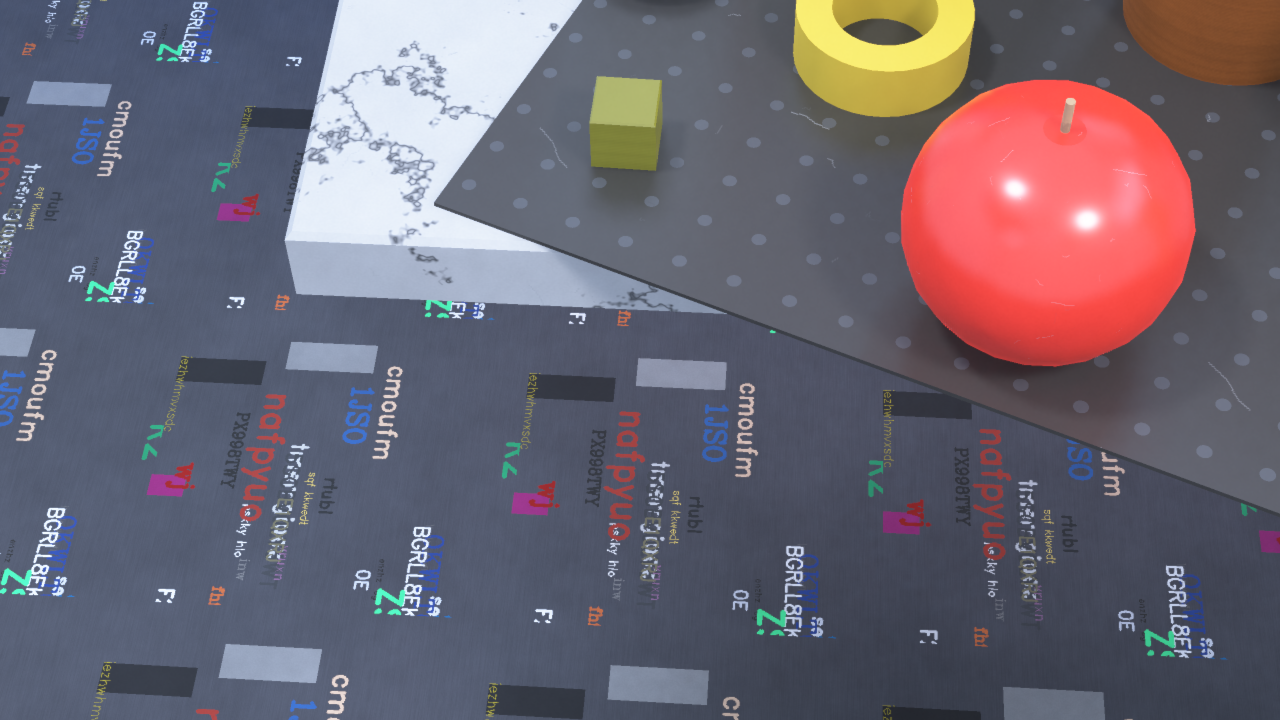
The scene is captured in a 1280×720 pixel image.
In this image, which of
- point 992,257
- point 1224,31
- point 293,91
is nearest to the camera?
point 992,257

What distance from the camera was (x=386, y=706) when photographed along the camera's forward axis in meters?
1.28

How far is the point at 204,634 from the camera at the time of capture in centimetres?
131.7

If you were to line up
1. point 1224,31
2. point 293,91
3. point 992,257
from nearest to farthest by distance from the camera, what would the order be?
point 992,257 → point 1224,31 → point 293,91

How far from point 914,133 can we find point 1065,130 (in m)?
0.10

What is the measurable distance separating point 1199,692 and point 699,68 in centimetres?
75.5

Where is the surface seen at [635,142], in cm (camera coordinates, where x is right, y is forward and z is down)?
(-0.1, 62.5, -6.3)

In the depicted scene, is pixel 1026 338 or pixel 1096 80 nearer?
pixel 1026 338

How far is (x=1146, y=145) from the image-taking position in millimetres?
548

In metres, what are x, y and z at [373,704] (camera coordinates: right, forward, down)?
(-0.159, 1.286, 0.206)

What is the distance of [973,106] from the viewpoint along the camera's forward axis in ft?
1.85

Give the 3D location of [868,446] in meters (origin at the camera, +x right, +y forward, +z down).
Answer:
(0.148, 1.397, 0.056)

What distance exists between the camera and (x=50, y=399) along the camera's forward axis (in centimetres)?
143.0

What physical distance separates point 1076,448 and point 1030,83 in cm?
86.0

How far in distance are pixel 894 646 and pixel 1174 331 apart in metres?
0.73

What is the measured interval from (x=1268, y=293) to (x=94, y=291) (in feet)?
3.42

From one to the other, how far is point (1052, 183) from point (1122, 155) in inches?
0.81

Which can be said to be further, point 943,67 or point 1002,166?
point 943,67

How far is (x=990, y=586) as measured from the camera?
4.366ft

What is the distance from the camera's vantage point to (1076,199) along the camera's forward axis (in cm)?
53.6

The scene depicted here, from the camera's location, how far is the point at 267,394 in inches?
56.30

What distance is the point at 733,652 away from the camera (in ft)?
4.28
